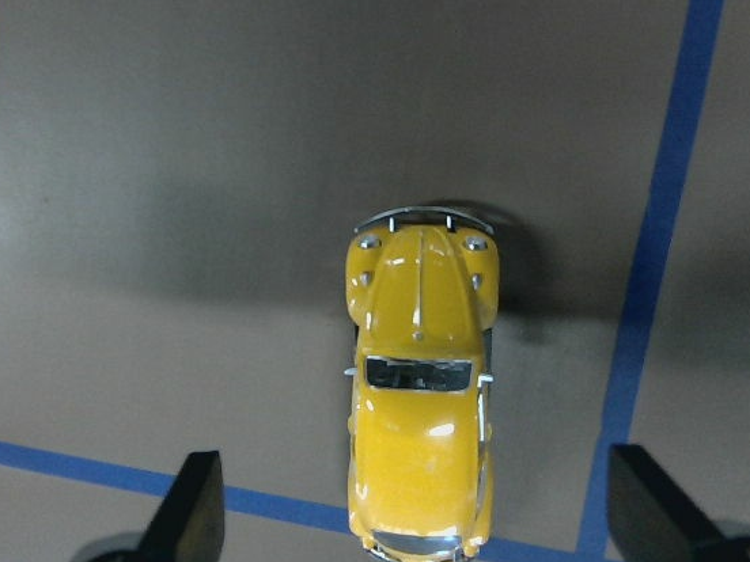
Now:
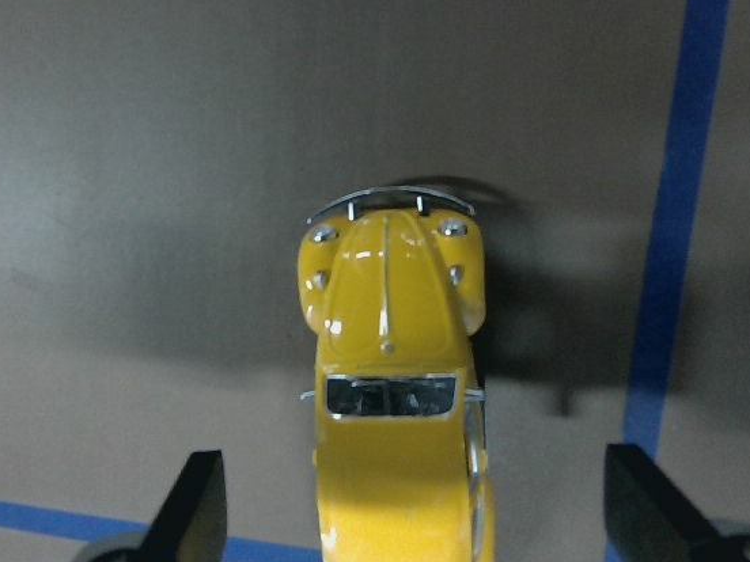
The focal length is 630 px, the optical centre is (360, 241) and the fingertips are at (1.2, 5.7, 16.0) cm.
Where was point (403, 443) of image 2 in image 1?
[427, 413]
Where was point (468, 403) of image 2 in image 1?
[480, 385]
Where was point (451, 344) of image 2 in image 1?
[470, 337]
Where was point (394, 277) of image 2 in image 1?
[426, 281]
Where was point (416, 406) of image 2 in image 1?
[439, 384]
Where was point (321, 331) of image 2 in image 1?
[362, 321]
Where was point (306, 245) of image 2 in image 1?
[354, 249]
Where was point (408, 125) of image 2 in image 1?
[442, 158]
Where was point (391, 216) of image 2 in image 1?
[426, 231]
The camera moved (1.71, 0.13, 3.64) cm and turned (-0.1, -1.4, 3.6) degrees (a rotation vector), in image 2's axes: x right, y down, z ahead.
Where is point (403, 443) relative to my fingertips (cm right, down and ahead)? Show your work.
Match in image 1: (427, 413)
Lens distortion: small
Without the rotation = (427, 413) rotated by (0.1, 1.4, -3.6) degrees = (453, 407)
Disparity in x = 453 - 403 = 50 px
Pixels from centre = 453 - 360 = 93 px
Depth = (focal length * move right - pixels from centre * move ahead) / disparity = (630 * 1.71 - 93 * 3.64) / 50 = (1077.3 - 338.52) / 50 = 738.78 / 50 = 14.8 cm
Right of the camera = (x - centre x) * depth / focal length = (403 - 360) * 14.8 / 630 = 1.0 cm
Down from the camera = (y - centre y) * depth / focal length = (443 - 241) * 14.8 / 630 = 4.7 cm
From the fingertips = (right, down, depth) - fingertips = (1.0, 4.7, 14.8) - (1.2, 5.7, 16.0) = (-0.2, -1.0, -1.2) cm
Between the fingers? maybe
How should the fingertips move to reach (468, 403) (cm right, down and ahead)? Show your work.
Match in image 1: (480, 385)
Lens distortion: small
Without the rotation = (480, 385) rotated by (0.1, 1.4, -3.6) degrees = (505, 376)
Disparity in x = 505 - 468 = 37 px
Pixels from centre = 505 - 360 = 145 px
Depth = (focal length * move right - pixels from centre * move ahead) / disparity = (630 * 1.71 - 145 * 3.64) / 37 = (1077.3 - 527.8) / 37 = 549.5 / 37 = 14.9 cm
Right of the camera = (x - centre x) * depth / focal length = (468 - 360) * 14.9 / 630 = 2.6 cm
Down from the camera = (y - centre y) * depth / focal length = (403 - 241) * 14.9 / 630 = 3.8 cm
From the fingertips = (right, down, depth) - fingertips = (2.6, 3.8, 14.9) - (1.2, 5.7, 16.0) = (1.4, -1.9, -1.1) cm
Between the fingers? no
